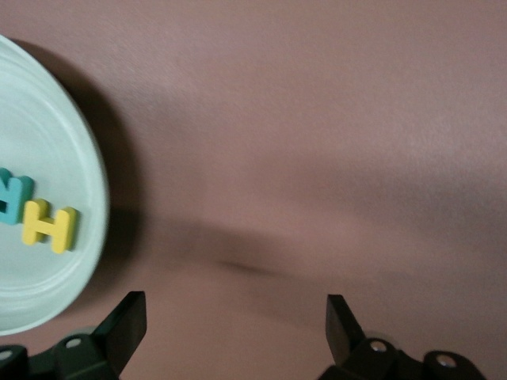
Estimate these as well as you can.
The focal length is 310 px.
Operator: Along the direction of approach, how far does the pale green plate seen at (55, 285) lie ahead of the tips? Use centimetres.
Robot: Approx. 4.9 cm.
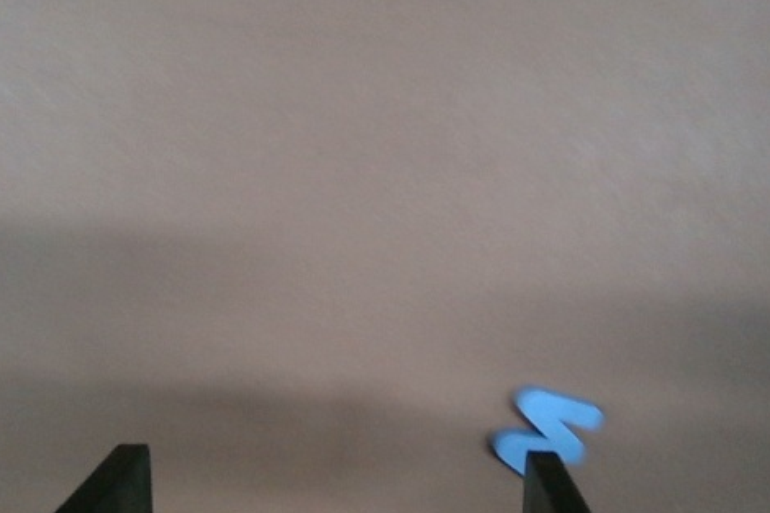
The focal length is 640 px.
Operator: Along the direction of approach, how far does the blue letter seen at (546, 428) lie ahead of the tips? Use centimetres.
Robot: Approx. 7.7 cm.
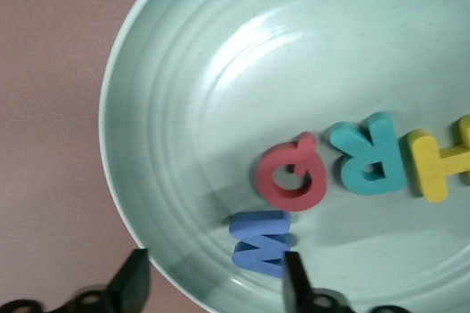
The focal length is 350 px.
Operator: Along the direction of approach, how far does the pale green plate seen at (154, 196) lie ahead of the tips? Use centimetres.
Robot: Approx. 2.0 cm.
